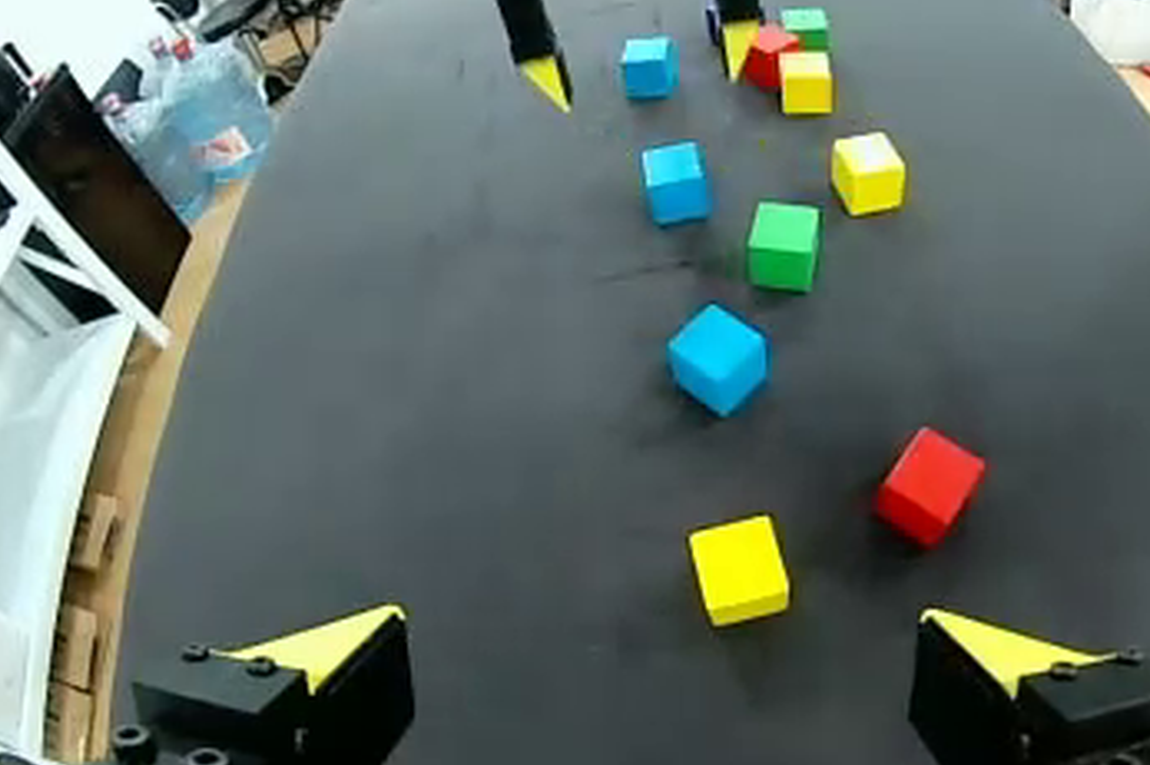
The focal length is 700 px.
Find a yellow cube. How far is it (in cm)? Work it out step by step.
Pixel: (737, 564)
Edges: (698, 582), (782, 561)
Span in pixels = sqrt((782 - 698)**2 + (582 - 561)**2) = 87 px
True span ~ 3.1 cm
Depth = focal length * true span / span in pixels = 700 * 3.1 / 87 = 24.9 cm
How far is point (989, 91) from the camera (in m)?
0.409
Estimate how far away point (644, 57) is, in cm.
42.8
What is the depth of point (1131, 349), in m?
0.291
